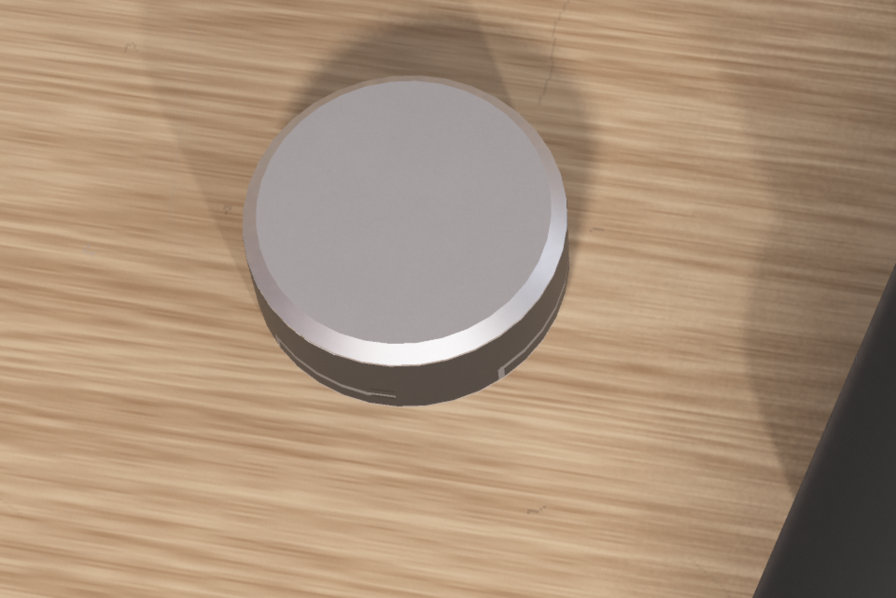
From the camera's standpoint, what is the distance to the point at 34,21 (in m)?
0.807

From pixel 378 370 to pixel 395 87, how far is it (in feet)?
0.259

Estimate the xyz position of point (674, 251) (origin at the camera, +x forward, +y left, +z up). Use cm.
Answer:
(76.4, -6.1, 1.3)

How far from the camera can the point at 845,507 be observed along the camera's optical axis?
14.88 inches

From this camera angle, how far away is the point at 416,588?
2.383ft

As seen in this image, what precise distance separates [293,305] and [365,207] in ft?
0.108

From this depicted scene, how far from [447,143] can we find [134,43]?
0.112 m

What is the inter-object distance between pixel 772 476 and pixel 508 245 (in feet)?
0.299

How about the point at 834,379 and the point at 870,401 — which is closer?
the point at 870,401

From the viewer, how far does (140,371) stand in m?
0.757

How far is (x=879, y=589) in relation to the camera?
1.211 ft

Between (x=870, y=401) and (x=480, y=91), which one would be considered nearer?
(x=870, y=401)

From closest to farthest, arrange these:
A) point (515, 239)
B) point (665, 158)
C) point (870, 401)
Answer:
point (870, 401)
point (515, 239)
point (665, 158)

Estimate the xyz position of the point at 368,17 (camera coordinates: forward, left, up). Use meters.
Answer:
(0.802, 0.023, 0.080)

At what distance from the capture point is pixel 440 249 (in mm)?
729

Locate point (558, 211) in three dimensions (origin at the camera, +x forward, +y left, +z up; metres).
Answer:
(0.734, -0.029, 0.023)

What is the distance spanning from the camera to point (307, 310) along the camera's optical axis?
2.374ft

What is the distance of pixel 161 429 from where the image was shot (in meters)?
0.750

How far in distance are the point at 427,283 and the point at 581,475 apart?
6.5cm

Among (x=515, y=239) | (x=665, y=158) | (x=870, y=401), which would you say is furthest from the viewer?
(x=665, y=158)

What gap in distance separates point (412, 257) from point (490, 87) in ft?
0.264

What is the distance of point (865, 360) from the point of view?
39.0 cm
